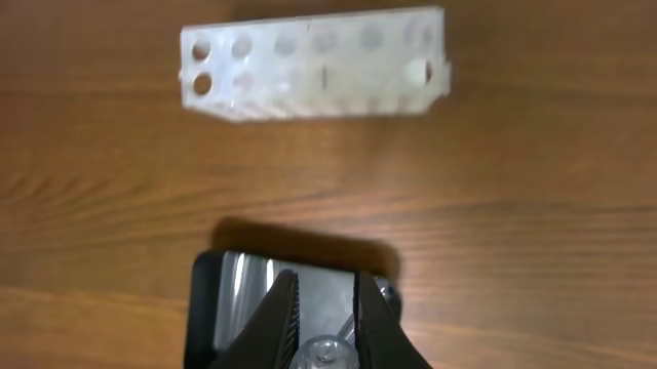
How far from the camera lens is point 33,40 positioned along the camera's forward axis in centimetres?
35.0

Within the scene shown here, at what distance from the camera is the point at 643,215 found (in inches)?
11.11

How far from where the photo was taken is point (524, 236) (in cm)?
29.6

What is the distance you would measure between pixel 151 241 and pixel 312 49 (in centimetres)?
25.8

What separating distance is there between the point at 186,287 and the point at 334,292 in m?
0.153

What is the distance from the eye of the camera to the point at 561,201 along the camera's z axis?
0.952 ft

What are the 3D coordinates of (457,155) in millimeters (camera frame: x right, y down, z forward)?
(117, -29, 301)

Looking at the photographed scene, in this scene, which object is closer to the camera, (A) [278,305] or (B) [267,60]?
(A) [278,305]

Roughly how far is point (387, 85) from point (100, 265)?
347 millimetres

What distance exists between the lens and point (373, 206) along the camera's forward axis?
0.312 m

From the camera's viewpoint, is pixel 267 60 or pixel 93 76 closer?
pixel 267 60

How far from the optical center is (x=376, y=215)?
1.024 ft

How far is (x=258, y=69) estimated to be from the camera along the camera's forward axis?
23.1 cm

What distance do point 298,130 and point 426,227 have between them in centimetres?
14.9

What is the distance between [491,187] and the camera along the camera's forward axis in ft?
0.976

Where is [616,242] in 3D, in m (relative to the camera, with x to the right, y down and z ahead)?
(0.248, 0.047, 0.286)

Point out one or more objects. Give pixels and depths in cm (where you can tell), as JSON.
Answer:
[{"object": "test tube", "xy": [322, 353]}, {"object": "rack", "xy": [314, 64], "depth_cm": 22.5}]
